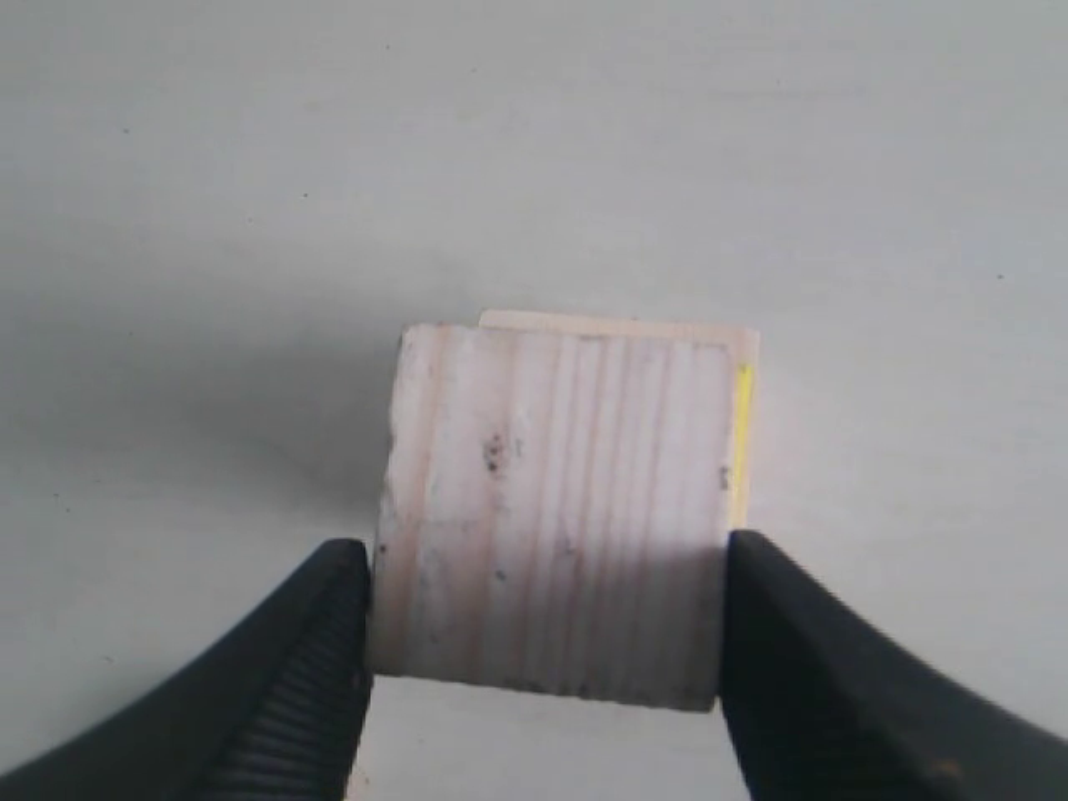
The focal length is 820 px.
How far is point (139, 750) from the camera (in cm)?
7.2
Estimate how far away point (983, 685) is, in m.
0.078
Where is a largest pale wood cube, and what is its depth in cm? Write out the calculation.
Location: (551, 546)
Opposite edges: (540, 691), (566, 335)
Size in the image = sqrt((566 - 540)**2 + (691 - 335)**2) = 357 px
Real size ~ 4.8 cm
Depth = focal length * real size / size in the image = 820 * 4.8 / 357 = 11.0 cm
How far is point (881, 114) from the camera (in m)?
0.298
